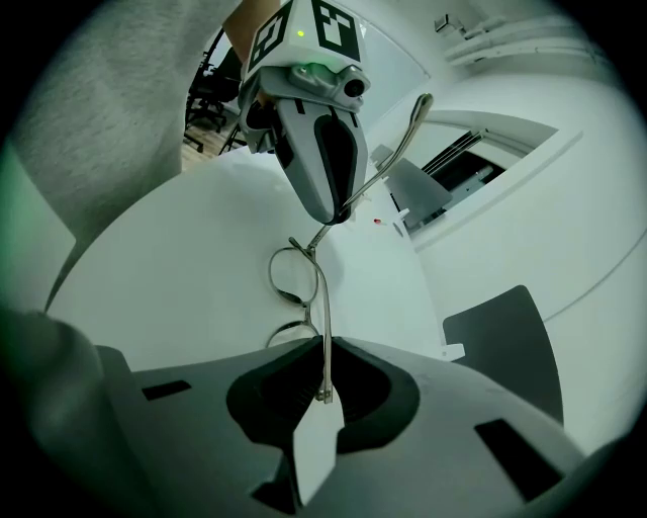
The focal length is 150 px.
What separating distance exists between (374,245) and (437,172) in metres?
1.36

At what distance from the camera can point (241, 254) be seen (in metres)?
0.13

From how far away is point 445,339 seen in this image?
0.31 meters

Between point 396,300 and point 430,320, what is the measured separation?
177mm

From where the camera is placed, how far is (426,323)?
1.036 feet

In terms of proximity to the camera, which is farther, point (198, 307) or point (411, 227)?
point (411, 227)

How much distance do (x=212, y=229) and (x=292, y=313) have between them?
0.11m

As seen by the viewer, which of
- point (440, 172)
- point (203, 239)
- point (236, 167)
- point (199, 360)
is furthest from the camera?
point (440, 172)

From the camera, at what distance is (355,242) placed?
0.900 ft

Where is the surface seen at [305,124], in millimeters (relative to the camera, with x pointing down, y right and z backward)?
(-100, -14, -90)

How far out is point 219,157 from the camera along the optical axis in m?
0.16

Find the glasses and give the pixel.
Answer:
(294, 279)

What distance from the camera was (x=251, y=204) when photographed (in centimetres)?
16.1

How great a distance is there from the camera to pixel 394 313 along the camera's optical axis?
24.3 centimetres

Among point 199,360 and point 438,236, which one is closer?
point 199,360

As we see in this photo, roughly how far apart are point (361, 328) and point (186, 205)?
0.23 meters

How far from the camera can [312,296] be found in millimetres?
155

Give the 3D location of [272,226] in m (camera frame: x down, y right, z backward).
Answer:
(-0.040, -0.060, -0.167)
